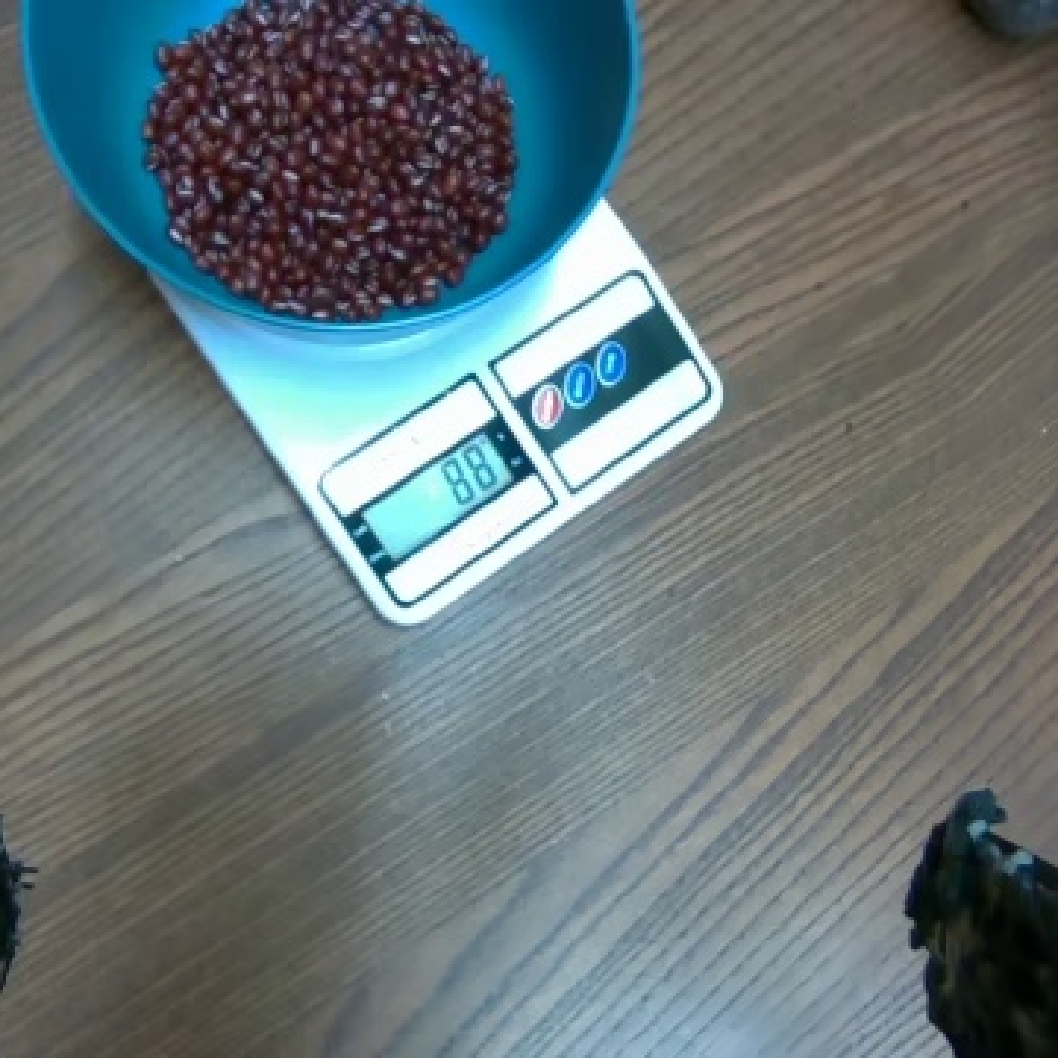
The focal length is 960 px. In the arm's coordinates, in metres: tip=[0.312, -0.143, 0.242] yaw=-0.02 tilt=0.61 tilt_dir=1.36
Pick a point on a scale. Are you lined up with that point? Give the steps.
Scale: pixel (477, 474)
Going straight down, the gripper lands at: (383, 722)
Offset right in the image: about 0.029 m
Offset up in the image: about 0.087 m
Image right, in the arm's axes = (cos(yaw), sin(yaw)) = (cos(-0.02), sin(-0.02)) = (1.000, -0.020)
Image up, in the arm's axes = (-sin(yaw), cos(yaw)) = (0.020, 1.000)
Move = offset right * image right + offset up * image up = 0.029 * (1.000, -0.020) + 0.087 * (0.020, 1.000) = (0.031, 0.086) m
New position = tip + move = (0.312, -0.143) + (0.031, 0.086) = (0.343, -0.057) m
Length of the move = sqrt(0.031^2 + 0.086^2) = 0.091 m
Lined up (within 0.02 m)? 0.091 >= 0.02, so no
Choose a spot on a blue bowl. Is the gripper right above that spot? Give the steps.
Blue bowl: pixel (580, 92)
Going straight down, the gripper lands at: (383, 722)
Offset right in the image: about 0.053 m
Offset up in the image: about 0.198 m
Image right, in the arm's axes = (cos(yaw), sin(yaw)) = (cos(-0.02), sin(-0.02)) = (1.000, -0.020)
Image up, in the arm's axes = (-sin(yaw), cos(yaw)) = (0.020, 1.000)
Move = offset right * image right + offset up * image up = 0.053 * (1.000, -0.020) + 0.198 * (0.020, 1.000) = (0.057, 0.197) m
New position = tip + move = (0.312, -0.143) + (0.057, 0.197) = (0.369, 0.054) m
Length of the move = sqrt(0.057^2 + 0.197^2) = 0.205 m
Lined up (within 0.02 m)? 0.205 >= 0.02, so no
